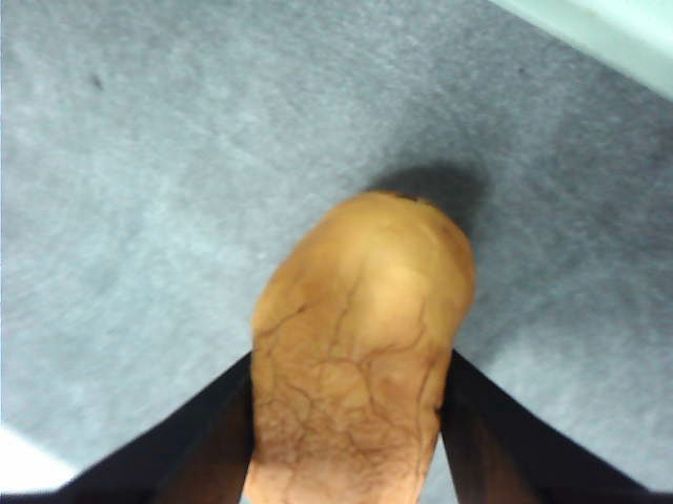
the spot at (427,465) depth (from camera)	10 cm
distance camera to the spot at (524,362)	14 cm
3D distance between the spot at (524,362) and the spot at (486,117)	7 cm
